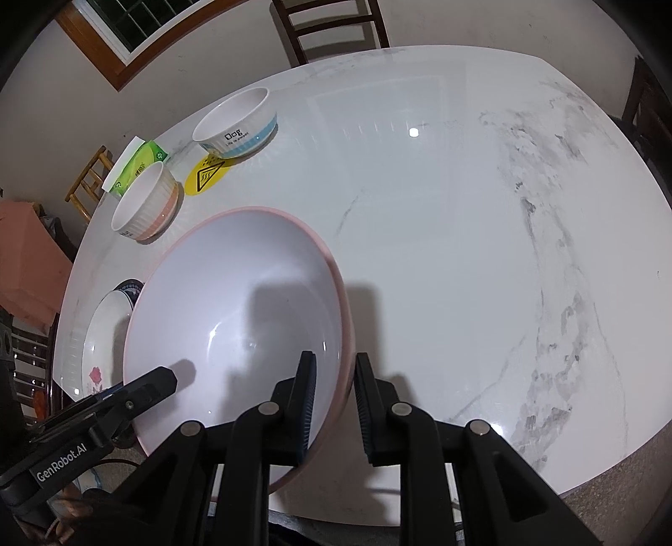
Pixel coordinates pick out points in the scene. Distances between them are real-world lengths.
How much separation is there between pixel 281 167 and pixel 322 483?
299mm

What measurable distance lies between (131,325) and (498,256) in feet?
0.859

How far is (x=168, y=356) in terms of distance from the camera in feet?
0.493

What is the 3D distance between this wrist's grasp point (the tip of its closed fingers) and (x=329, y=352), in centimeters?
1.8

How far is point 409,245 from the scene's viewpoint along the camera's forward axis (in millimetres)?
184

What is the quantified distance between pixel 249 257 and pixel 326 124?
219 mm

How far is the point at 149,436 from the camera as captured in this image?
10.7 cm

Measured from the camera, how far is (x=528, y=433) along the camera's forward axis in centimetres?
11.3

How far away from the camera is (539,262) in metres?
0.148

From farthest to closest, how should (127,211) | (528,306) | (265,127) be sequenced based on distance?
(127,211), (265,127), (528,306)

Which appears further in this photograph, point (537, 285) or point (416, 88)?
point (416, 88)

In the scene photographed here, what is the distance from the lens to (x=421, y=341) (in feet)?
0.521

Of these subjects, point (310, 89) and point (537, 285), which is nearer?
point (537, 285)

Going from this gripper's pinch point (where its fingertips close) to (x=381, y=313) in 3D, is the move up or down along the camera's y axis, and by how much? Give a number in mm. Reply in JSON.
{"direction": "up", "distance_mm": 21}

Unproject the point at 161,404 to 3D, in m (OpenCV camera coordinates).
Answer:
(-0.112, 0.075, 0.130)

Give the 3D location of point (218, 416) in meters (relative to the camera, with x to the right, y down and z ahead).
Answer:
(-0.081, 0.090, 0.155)

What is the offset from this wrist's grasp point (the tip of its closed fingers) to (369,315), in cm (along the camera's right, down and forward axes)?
(2.5, -1.9, 4.6)

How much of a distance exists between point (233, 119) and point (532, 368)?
1.442 feet

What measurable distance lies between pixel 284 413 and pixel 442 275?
0.141 metres

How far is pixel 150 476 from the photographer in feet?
0.140

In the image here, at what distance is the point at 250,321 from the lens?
177 millimetres

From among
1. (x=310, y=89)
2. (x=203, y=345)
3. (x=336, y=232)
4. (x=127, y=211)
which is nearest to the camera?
(x=203, y=345)

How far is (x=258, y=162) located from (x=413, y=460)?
32.1 centimetres

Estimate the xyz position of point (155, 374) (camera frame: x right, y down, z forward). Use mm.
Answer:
(-105, 50, 121)

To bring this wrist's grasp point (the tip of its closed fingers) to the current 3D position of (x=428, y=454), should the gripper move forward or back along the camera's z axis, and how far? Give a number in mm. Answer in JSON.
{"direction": "back", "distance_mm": 75}

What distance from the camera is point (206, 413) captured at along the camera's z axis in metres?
0.152

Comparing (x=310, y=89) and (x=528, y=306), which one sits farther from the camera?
(x=310, y=89)
